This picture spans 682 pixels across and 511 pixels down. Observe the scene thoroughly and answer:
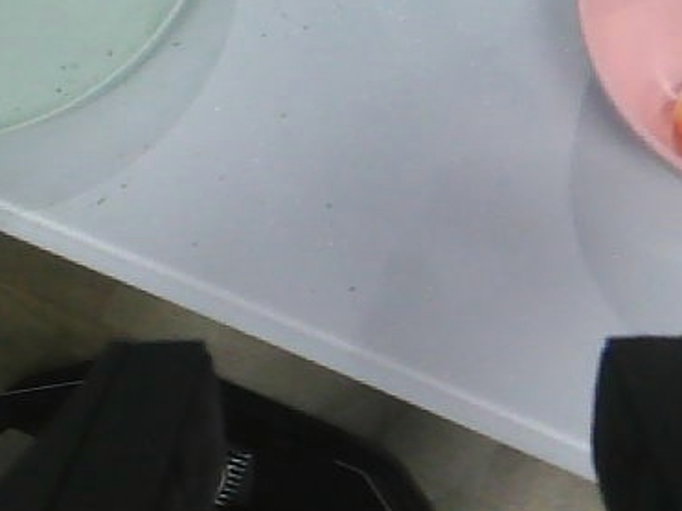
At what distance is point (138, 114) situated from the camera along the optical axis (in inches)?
12.78

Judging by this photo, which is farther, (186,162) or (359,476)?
(359,476)

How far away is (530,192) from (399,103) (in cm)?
5.5

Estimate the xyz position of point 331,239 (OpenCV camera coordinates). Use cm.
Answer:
(-0.3, -0.5, 31.0)

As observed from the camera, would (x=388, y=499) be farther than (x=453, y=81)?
Yes

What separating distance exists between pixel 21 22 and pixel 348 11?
120 mm

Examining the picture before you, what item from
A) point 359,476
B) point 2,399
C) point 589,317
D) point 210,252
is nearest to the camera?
point 589,317

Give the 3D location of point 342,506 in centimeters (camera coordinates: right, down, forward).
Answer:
(0.3, 25.5, 95.8)

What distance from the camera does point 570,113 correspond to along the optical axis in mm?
303

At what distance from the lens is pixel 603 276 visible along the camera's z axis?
0.965 ft

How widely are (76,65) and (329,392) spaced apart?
81.9cm

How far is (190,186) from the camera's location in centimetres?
31.9

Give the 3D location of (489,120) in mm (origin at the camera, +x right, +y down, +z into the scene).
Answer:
(52, -47, 307)

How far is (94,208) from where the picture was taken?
323 mm

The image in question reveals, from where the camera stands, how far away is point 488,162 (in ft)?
1.001

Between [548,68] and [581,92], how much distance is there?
1.4 cm

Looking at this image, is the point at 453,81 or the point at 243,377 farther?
the point at 243,377

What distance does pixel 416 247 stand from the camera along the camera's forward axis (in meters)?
0.305

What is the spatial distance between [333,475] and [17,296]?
50.8cm

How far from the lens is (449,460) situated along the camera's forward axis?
1073 mm

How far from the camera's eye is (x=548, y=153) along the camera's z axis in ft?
0.992

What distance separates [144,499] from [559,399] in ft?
0.741

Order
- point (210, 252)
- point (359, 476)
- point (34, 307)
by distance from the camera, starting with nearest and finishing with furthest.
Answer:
point (210, 252) → point (359, 476) → point (34, 307)
